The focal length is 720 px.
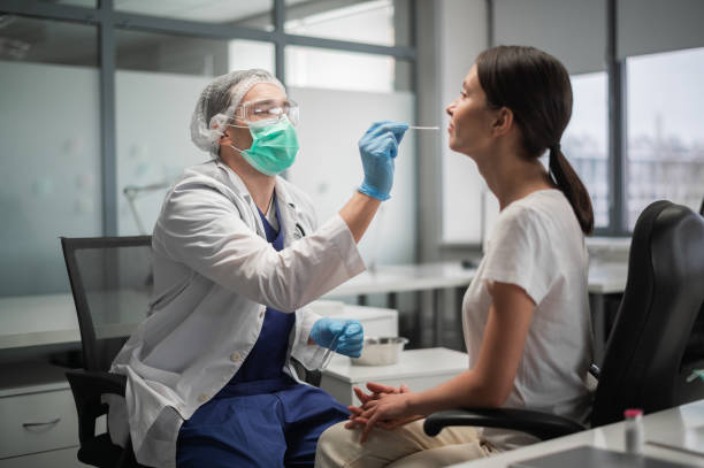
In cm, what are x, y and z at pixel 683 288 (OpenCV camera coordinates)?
(57, 9, 125)

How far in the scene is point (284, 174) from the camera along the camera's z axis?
15.5 feet

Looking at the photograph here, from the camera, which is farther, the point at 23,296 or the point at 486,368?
the point at 23,296

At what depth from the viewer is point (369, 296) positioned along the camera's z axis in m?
5.11

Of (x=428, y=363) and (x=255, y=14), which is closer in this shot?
(x=428, y=363)

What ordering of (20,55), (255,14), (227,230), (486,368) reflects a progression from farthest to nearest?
(255,14) → (20,55) → (227,230) → (486,368)

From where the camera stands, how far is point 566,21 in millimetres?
4855

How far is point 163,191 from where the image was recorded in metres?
4.25

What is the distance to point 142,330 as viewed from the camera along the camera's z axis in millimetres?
1705

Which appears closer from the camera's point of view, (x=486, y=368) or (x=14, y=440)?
(x=486, y=368)

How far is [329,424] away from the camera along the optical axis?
1.72 m

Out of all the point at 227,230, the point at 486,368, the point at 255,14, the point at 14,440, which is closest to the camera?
the point at 486,368

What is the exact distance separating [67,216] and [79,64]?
2.72 ft

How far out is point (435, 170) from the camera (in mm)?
5426

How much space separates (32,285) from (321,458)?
290 centimetres

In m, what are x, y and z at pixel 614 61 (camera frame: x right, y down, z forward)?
(1.70, -1.12, 4.68)

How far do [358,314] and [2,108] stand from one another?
220 centimetres

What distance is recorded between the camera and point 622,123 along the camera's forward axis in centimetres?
466

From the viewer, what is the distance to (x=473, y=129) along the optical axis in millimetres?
1343

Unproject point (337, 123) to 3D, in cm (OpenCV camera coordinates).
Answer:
(-10, -77, 504)

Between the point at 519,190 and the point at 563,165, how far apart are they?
109mm

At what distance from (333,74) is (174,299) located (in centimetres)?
356

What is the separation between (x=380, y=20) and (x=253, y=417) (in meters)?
4.20
